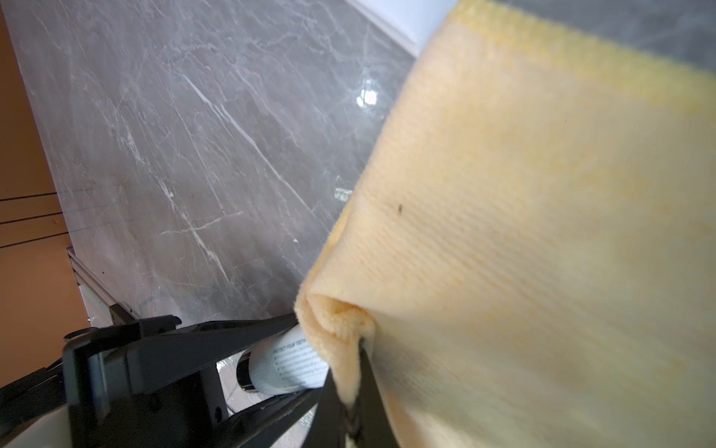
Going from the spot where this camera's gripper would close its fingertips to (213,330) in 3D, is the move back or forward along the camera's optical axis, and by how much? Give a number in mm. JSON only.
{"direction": "forward", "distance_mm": 27}

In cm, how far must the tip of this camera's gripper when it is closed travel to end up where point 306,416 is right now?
12.5

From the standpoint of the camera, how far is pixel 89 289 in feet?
1.564

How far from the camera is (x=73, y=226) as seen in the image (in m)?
0.421

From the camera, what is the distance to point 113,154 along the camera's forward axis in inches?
10.12

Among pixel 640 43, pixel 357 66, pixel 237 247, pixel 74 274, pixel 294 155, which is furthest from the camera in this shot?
pixel 74 274

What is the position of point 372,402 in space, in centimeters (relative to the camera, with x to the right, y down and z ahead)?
(0.6, 4.7, 6.8)

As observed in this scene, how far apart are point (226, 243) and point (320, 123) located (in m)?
0.117

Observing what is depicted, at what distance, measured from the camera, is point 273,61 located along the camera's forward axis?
12.4 centimetres

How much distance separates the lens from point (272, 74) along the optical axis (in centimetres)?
12.6

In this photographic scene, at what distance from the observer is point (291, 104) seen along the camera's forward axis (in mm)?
125

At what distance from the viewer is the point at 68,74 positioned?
0.890 ft

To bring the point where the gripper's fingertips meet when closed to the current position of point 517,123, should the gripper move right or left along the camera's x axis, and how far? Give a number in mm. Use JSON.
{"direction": "right", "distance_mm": 41}

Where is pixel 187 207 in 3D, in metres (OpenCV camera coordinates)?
(-0.132, -0.009, 0.203)

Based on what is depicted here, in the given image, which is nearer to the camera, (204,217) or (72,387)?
(72,387)

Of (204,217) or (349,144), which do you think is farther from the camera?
(204,217)

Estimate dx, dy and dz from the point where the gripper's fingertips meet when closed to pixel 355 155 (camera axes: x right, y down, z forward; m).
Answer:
(0.002, -0.077, 0.018)

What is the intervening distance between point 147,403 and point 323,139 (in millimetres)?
139

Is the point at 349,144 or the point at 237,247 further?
the point at 237,247

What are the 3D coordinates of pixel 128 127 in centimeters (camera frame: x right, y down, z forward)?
(-19.8, -7.6, 22.4)

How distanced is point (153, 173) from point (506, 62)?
26.5 centimetres

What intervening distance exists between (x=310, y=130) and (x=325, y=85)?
20 mm

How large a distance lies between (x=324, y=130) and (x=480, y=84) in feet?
0.233

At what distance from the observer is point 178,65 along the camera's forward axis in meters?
0.165

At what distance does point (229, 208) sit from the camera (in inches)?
6.81

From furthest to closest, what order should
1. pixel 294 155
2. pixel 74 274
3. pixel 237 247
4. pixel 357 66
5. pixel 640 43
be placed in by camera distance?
pixel 74 274 > pixel 237 247 > pixel 294 155 > pixel 357 66 > pixel 640 43

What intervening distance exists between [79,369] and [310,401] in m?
0.105
